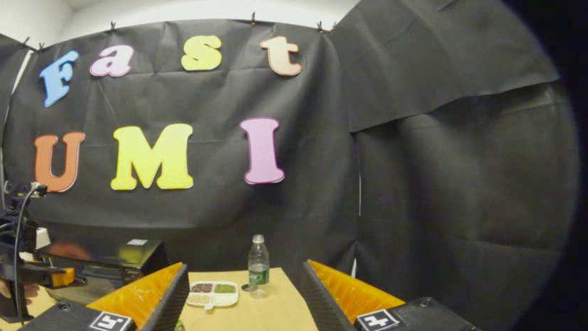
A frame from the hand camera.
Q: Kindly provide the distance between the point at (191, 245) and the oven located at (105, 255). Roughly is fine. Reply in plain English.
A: Somewhere around 0.45 m.
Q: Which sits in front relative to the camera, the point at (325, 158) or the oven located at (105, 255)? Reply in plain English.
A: The oven located at (105, 255), by the look of it.
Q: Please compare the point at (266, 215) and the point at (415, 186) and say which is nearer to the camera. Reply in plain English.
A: The point at (415, 186) is closer.
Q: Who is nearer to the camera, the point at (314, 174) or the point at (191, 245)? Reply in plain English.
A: The point at (191, 245) is nearer.
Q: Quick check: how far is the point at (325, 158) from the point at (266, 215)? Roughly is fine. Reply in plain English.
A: It comes to 0.38 m.
